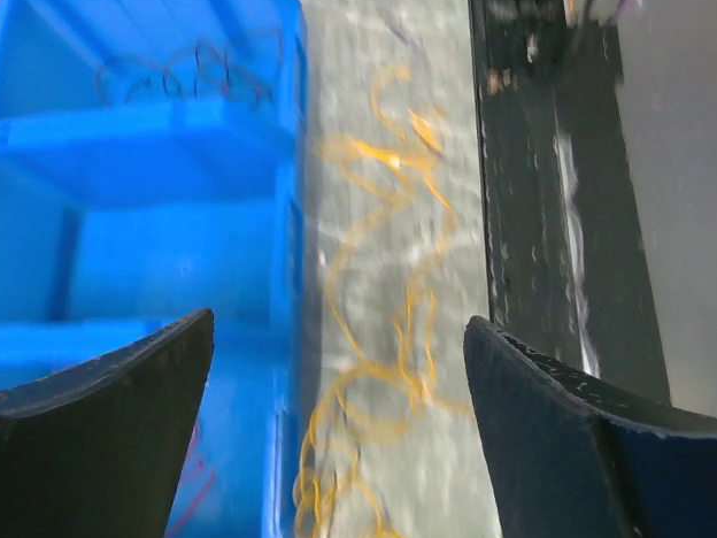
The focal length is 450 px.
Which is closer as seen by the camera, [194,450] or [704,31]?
[194,450]

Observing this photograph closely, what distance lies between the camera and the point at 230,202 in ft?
1.313

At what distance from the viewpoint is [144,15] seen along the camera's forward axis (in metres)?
0.391

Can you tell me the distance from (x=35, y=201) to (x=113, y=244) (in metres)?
0.067

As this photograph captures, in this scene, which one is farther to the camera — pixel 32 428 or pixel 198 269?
pixel 198 269

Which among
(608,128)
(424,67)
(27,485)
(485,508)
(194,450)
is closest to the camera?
(27,485)

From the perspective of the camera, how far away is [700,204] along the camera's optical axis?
0.351m

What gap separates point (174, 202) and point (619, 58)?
41.6cm

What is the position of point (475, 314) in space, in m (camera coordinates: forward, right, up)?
(0.351, 0.091, -0.035)

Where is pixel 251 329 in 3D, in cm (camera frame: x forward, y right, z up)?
(28.3, -6.8, -3.8)

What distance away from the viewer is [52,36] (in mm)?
396

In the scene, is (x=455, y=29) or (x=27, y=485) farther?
(x=455, y=29)

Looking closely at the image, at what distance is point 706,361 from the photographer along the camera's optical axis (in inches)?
12.59

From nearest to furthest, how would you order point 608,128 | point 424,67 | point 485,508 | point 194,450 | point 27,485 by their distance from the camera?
point 27,485
point 485,508
point 194,450
point 608,128
point 424,67

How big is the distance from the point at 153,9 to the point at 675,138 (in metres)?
0.454

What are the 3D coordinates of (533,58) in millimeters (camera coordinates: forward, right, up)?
(401, 157, 189)

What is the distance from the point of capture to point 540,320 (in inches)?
13.50

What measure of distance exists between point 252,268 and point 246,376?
0.090 metres

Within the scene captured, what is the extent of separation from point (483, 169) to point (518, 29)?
142 millimetres

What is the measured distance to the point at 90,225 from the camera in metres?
0.410

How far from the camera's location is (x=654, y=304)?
334mm

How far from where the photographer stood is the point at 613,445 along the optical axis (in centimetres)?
6.3

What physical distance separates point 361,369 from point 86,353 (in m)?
0.187
